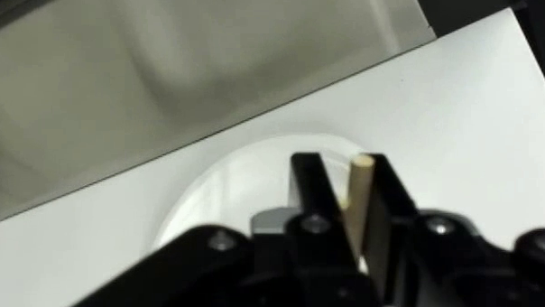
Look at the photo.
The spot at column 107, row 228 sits 58.8 cm from the camera.
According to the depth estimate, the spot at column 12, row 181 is 60.9 cm from the camera.
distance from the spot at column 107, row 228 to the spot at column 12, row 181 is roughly 10.8 cm
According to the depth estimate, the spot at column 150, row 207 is 57.5 cm from the camera.
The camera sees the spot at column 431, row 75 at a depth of 51.0 cm.
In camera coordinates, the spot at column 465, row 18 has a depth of 51.1 cm.
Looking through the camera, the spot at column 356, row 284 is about 10.3 cm away.
